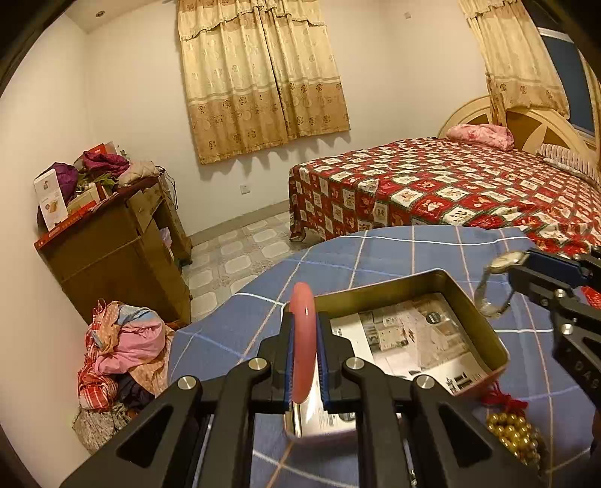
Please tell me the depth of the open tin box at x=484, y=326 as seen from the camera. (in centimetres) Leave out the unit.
16.9
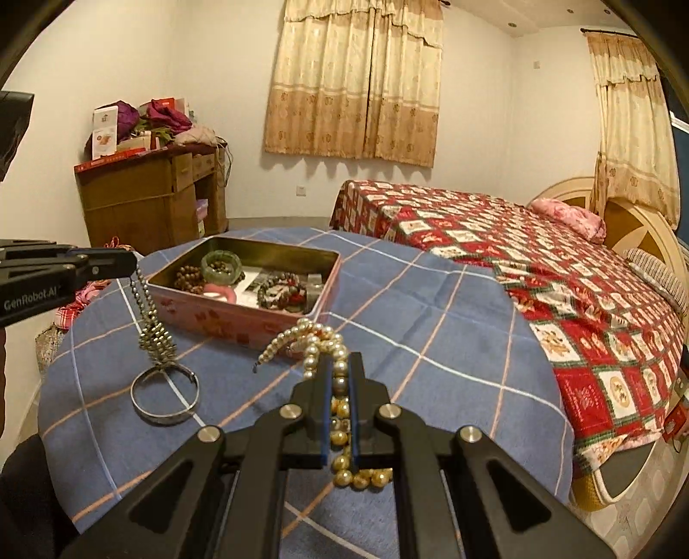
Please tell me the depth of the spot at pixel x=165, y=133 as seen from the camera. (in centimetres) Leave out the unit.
106.7
